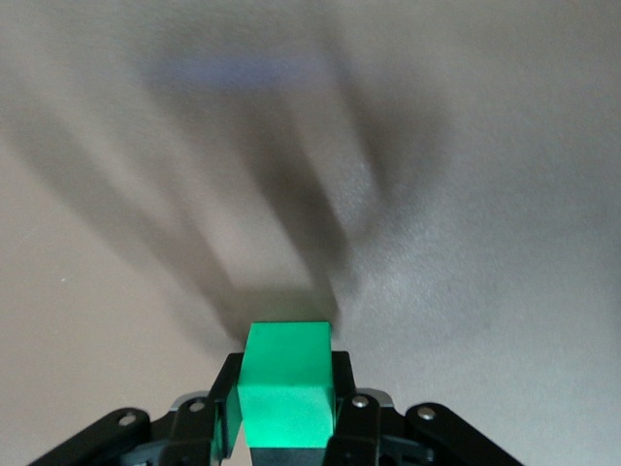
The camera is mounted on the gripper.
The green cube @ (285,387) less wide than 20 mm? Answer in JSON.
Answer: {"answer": false}
